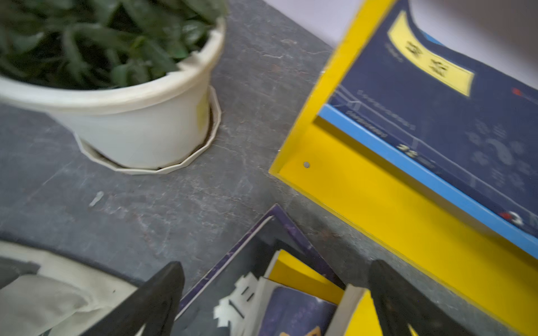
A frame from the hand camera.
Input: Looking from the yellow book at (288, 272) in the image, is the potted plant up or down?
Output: up
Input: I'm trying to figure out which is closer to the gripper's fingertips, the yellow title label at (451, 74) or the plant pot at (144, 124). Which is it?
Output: the plant pot
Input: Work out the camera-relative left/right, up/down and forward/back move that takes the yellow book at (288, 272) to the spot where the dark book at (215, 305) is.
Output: left: 6.6 centimeters, then down: 2.2 centimeters, then back: 1.1 centimeters
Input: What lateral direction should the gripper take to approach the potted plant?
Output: left
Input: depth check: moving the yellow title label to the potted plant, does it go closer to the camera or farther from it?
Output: closer
